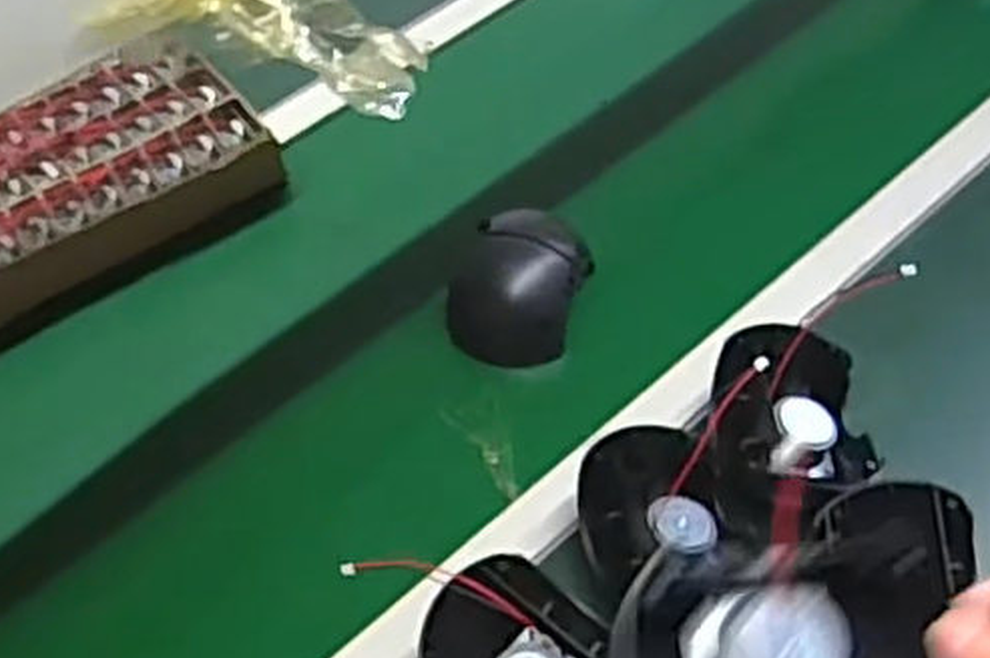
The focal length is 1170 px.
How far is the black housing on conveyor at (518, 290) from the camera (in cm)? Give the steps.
Opposite edges: (518, 209), (518, 371)
Real size ~ 12.1 cm
Size in pixels = 371 - 209 = 162 px
Distance = focal length * real size / size in pixels = 1170 * 12.1 / 162 = 87.4 cm
